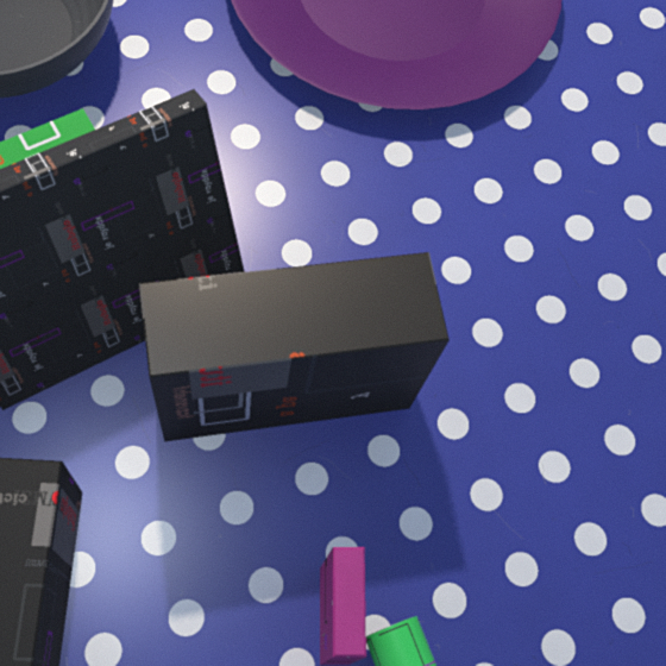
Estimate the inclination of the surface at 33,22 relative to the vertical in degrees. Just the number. 90
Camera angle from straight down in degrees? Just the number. 23
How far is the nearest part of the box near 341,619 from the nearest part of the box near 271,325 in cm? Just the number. 7.2
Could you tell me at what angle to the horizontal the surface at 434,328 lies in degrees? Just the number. 0
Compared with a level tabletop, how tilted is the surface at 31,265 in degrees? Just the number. 70
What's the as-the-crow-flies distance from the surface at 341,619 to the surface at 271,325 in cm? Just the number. 12.3
